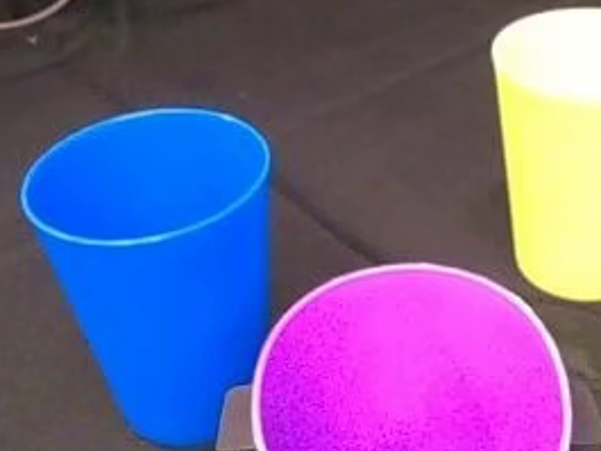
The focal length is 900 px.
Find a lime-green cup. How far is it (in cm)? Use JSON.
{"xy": [593, 152], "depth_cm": 25.7}
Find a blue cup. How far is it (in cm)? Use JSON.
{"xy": [155, 261], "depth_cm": 20.7}
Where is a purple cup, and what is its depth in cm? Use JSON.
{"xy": [411, 429], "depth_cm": 19.4}
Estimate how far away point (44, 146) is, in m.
0.406
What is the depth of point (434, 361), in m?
0.187
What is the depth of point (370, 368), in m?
0.187
